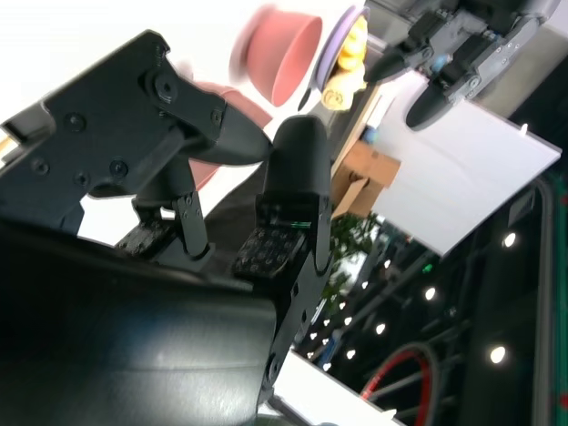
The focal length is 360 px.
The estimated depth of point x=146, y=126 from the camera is 8.0 centimeters.
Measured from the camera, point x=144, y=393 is 6.2 centimeters away.
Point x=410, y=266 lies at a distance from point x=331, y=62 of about 483.3 centimeters.
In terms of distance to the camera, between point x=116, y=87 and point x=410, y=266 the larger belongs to point x=410, y=266.
